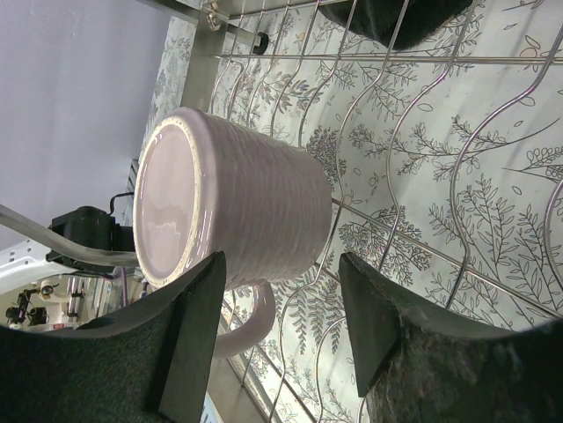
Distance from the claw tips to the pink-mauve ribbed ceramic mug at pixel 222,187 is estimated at 4 centimetres.
